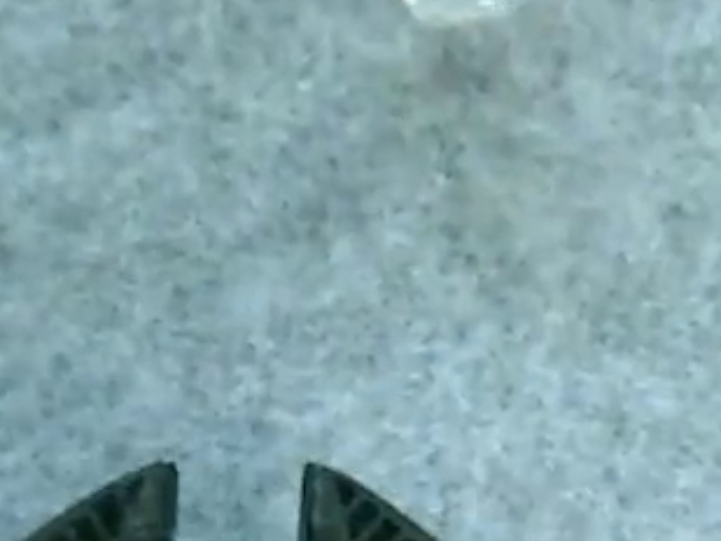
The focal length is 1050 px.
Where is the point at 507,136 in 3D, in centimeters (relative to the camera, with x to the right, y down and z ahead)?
(1.9, -1.8, 14.1)

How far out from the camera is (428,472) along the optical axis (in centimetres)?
13.5

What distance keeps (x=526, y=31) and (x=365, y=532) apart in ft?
0.233

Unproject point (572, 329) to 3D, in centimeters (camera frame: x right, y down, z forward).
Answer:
(2.8, 0.8, 14.2)

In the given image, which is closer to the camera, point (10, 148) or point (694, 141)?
point (10, 148)

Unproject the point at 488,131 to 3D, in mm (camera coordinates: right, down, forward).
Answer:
(17, -18, 141)

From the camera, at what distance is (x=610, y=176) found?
0.145 metres

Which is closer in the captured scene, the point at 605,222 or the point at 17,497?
the point at 17,497

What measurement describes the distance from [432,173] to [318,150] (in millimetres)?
15

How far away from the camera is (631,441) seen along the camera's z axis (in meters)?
0.142

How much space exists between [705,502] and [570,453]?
0.067 feet

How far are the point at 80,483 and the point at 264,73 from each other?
0.184 ft

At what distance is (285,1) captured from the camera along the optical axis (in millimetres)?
135

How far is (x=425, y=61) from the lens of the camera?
0.457ft

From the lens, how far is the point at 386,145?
5.39 inches

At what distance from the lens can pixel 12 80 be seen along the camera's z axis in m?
0.126

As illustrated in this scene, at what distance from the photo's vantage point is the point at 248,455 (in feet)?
0.425

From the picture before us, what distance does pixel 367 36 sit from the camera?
0.451 ft
